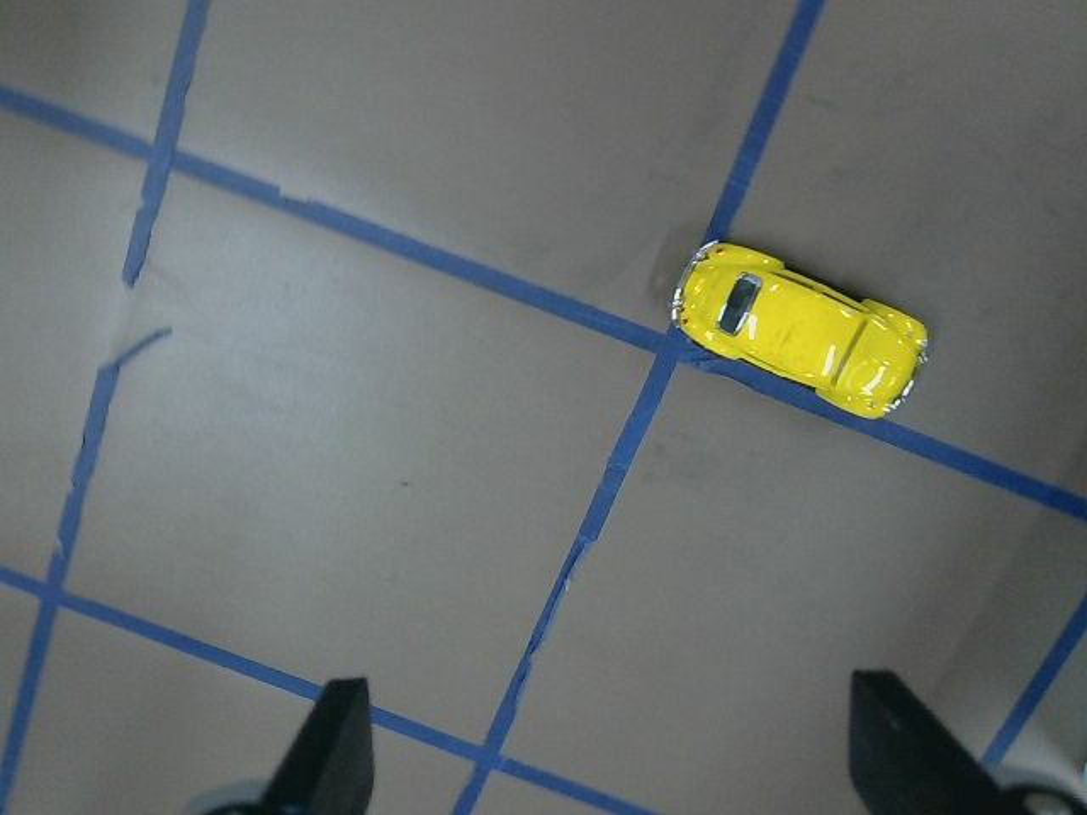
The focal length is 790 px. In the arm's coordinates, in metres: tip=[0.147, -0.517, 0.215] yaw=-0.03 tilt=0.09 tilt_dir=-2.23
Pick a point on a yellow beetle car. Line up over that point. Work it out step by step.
Yellow beetle car: at (749, 309)
Spot straight below the gripper: (597, 442)
Gap right in the image ~ 0.064 m
Gap up in the image ~ 0.064 m
Image right, in the arm's axes = (cos(yaw), sin(yaw)) = (cos(-0.03), sin(-0.03)) = (1.000, -0.030)
Image up, in the arm's axes = (-sin(yaw), cos(yaw)) = (0.030, 1.000)
Move = gap right * image right + gap up * image up = 0.064 * (1.000, -0.030) + 0.064 * (0.030, 1.000) = (0.066, 0.062) m
New position = tip + move = (0.147, -0.517) + (0.066, 0.062) = (0.213, -0.455) m
Distance to move = sqrt(0.066**2 + 0.062**2) = 0.091 m
Already lined up (within 0.02 m)? 0.091 >= 0.02, so no
